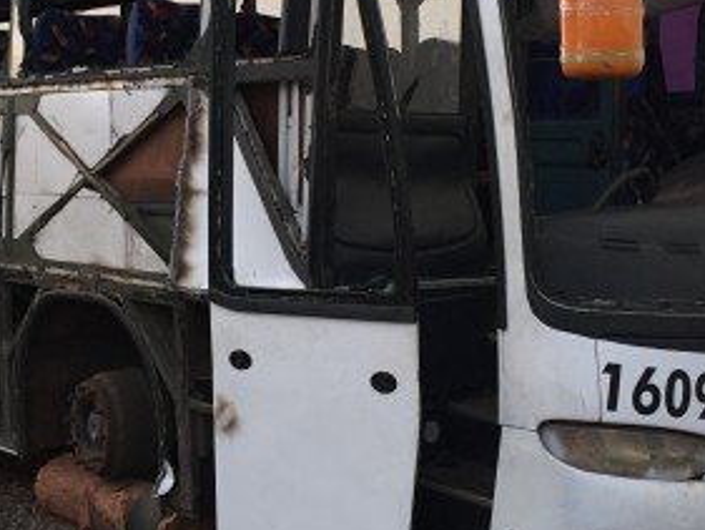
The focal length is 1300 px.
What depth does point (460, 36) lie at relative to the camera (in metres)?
3.99

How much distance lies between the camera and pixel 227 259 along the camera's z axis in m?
4.04

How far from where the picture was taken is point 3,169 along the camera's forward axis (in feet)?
18.3

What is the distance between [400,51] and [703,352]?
4.44 ft

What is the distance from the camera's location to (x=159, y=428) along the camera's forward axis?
480 centimetres

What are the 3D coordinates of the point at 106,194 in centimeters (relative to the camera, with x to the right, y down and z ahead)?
(-94, -27, 494)

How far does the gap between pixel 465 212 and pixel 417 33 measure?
62cm

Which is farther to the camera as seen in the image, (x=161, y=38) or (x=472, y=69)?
(x=161, y=38)

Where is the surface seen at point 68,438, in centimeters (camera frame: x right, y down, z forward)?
(-128, 78, 585)

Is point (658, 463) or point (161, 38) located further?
point (161, 38)

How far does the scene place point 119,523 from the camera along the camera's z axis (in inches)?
206

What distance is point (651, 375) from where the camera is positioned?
3438 millimetres

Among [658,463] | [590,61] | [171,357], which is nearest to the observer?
[590,61]

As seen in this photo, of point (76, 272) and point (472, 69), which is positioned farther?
point (76, 272)

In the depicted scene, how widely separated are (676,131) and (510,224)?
182 centimetres

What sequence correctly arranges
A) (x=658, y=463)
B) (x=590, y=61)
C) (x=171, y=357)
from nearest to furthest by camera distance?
(x=590, y=61) < (x=658, y=463) < (x=171, y=357)

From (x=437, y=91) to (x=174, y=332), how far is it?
127 cm

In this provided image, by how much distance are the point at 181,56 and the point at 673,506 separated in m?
2.41

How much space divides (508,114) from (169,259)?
62.0 inches

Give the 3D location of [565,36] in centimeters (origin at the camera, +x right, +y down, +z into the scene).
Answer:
(48, -51, 293)

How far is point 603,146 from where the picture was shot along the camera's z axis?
4978 millimetres

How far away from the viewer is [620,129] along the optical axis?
4.99m

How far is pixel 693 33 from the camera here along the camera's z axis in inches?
189
